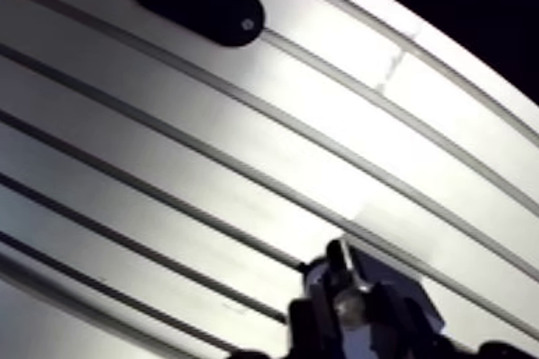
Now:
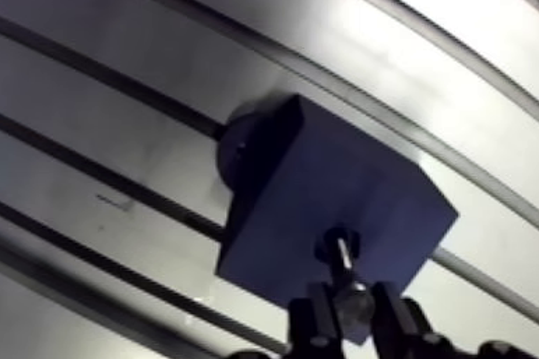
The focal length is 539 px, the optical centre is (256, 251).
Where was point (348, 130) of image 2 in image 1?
[385, 273]
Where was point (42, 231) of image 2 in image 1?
[178, 324]
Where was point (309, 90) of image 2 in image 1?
[359, 243]
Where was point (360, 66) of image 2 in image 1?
[390, 229]
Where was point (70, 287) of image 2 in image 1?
out of view
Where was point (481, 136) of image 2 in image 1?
[459, 264]
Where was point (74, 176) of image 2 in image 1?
[207, 293]
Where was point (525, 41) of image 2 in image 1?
[490, 207]
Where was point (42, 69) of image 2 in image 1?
[189, 226]
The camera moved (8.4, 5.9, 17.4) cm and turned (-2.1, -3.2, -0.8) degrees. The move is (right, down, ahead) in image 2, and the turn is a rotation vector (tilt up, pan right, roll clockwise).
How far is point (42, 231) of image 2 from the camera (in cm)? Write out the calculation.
Match in image 1: (178, 324)
Lens distortion: too large to triangulate
Depth by eye ≈ 30.1 cm
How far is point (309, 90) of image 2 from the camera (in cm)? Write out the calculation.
Match in image 1: (359, 243)
Lens distortion: too large to triangulate
Depth by eye ≈ 25.6 cm
